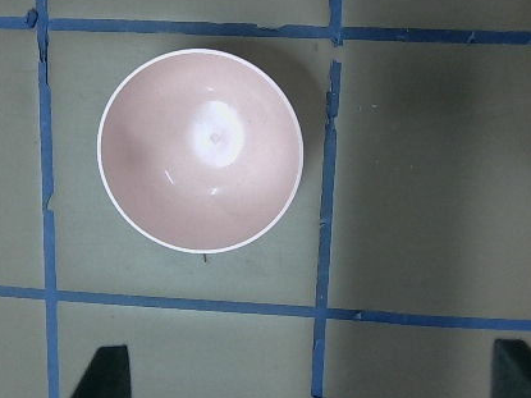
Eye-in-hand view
Teleop here, how wide is the pink bowl so I can set the jaws in mm? Leave out the unit. 149
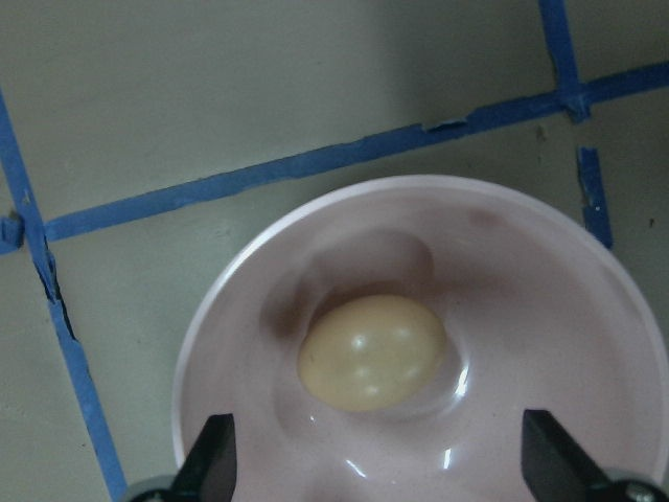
Teleop here, how wide is the egg so I can set the jaws in mm? Leave out the unit. 41
